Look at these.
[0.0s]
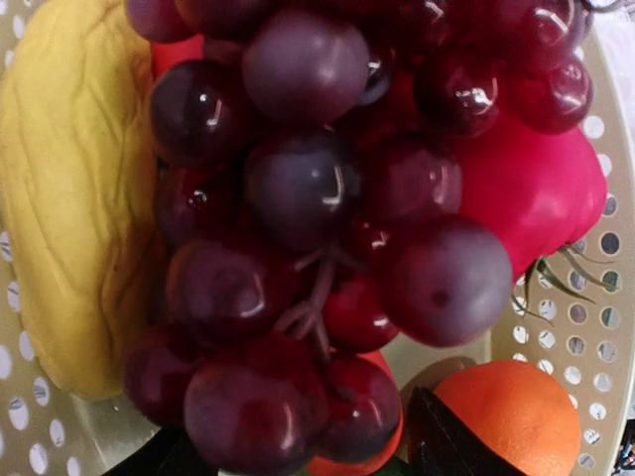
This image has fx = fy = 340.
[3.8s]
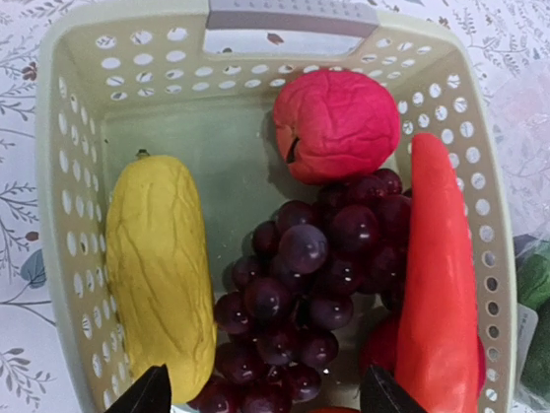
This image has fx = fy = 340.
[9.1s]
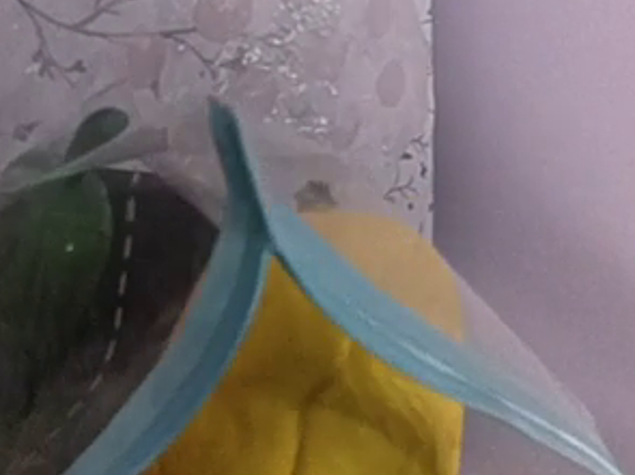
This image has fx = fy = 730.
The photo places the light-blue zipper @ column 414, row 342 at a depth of 86 mm.
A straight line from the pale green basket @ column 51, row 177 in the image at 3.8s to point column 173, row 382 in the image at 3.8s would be 100 mm long.
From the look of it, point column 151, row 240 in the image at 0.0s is 78 mm from the camera.
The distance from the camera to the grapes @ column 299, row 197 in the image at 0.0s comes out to 48 mm.
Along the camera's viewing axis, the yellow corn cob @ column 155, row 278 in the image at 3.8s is 129 mm out.
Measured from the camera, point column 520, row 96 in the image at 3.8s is 311 mm away.
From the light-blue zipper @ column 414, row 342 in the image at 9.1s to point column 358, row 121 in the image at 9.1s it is 401 mm.
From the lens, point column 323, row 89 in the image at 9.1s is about 430 mm away.
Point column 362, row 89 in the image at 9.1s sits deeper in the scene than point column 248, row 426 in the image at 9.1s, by 389 mm.
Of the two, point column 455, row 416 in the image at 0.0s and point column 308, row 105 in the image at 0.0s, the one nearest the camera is point column 308, row 105 in the image at 0.0s.
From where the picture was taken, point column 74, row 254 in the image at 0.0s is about 60 mm away.
